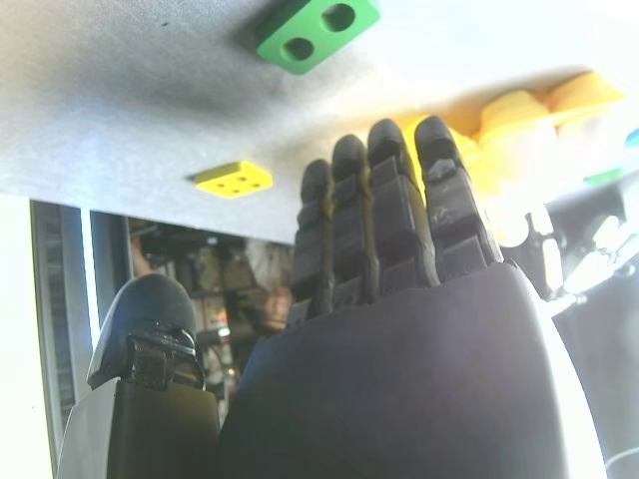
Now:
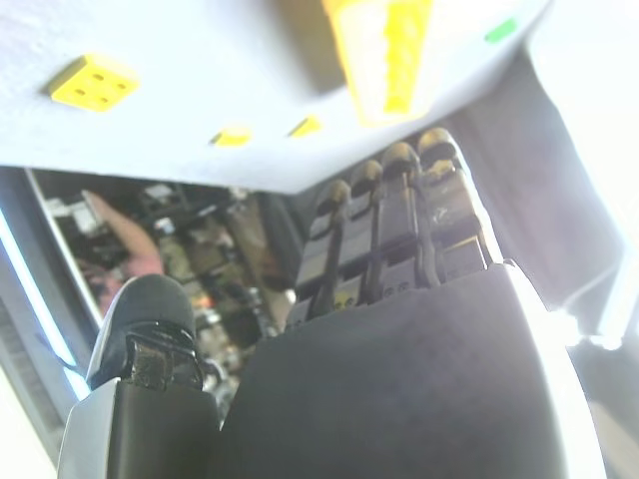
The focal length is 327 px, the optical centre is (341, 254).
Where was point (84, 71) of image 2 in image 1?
[235, 174]
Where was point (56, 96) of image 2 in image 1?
[201, 185]
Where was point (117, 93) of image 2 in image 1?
[249, 188]
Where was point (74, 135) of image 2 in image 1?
[194, 205]
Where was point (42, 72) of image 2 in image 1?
[197, 168]
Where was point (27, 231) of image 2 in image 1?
[103, 246]
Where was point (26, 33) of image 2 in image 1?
[202, 145]
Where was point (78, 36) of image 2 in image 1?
[243, 150]
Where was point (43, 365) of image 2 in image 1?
[82, 385]
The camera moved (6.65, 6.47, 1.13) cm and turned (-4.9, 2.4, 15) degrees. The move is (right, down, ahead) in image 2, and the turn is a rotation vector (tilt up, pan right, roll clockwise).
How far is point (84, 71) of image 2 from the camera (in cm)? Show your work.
Match in image 1: (235, 174)
Lens distortion: small
Without the rotation = (235, 174) rotated by (4.9, -2.4, -15) degrees = (196, 176)
Shift in x = 196 - 84 = 112 px
Pixels from centre = 196 - 341 = -145 px
Depth = (focal length * move right - pixels from centre * move ahead) / shift = (327 * 6.65 - (-145) * 1.13) / 112 = (2174.55 - (-163.85)) / 112 = 2338.4 / 112 = 20.9 cm
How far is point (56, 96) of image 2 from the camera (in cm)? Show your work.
Match in image 1: (201, 185)
Lens distortion: small
Without the rotation = (201, 185) rotated by (4.9, -2.4, -15) degrees = (165, 196)
Shift in x = 165 - 56 = 109 px
Pixels from centre = 165 - 341 = -176 px
Depth = (focal length * move right - pixels from centre * move ahead) / shift = (327 * 6.65 - (-176) * 1.13) / 109 = (2174.55 - (-198.88)) / 109 = 2373.43 / 109 = 21.8 cm
